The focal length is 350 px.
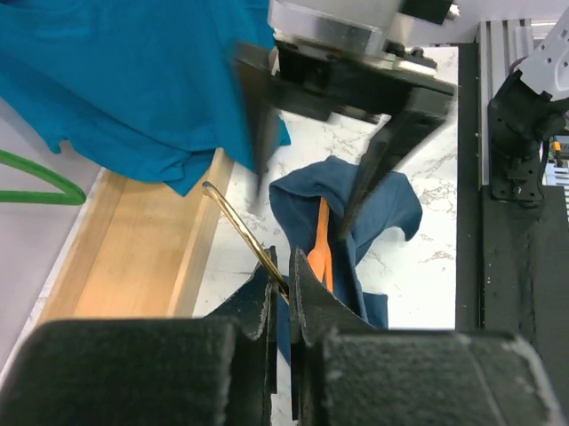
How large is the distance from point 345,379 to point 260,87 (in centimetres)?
17.0

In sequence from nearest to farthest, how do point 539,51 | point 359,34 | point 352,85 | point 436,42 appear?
point 359,34, point 352,85, point 539,51, point 436,42

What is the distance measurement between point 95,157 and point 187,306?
30.6cm

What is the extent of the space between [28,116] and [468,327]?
0.726 metres

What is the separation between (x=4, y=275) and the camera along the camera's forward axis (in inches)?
22.92

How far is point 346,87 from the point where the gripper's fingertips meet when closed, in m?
0.102

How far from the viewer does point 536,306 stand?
46.0cm

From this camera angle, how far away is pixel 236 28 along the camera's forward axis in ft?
1.387

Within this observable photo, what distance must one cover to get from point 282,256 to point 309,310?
0.487 metres

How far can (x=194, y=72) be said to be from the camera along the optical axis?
505mm

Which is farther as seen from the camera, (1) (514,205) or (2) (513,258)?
(1) (514,205)

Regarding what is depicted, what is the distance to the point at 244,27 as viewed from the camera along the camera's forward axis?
0.424 m

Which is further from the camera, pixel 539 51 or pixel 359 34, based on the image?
pixel 539 51

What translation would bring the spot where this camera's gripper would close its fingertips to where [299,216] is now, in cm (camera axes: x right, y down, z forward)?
(0.9, -1.7, 11.8)

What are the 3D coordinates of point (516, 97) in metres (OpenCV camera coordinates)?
(0.302, -0.156, 0.458)

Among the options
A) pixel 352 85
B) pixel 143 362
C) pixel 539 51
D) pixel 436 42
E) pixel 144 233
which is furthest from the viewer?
pixel 436 42

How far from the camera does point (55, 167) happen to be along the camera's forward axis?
64.9 centimetres

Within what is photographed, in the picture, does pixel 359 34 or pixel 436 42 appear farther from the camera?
pixel 436 42

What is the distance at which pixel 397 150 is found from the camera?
19.2 cm

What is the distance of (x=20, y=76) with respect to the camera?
500 mm

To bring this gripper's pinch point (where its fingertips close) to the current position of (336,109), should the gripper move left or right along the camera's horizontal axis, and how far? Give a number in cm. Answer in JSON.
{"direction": "right", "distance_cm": 3.2}

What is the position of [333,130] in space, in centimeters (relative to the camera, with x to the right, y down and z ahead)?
(8.4, -16.0, 66.0)

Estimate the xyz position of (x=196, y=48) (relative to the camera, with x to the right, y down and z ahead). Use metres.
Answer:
(-0.125, -0.223, 0.463)

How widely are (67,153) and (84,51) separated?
270 mm

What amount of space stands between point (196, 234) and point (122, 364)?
1.791 feet

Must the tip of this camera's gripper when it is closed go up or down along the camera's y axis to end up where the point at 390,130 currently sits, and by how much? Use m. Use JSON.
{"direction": "up", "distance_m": 0.063}

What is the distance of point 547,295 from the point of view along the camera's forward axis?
463 mm
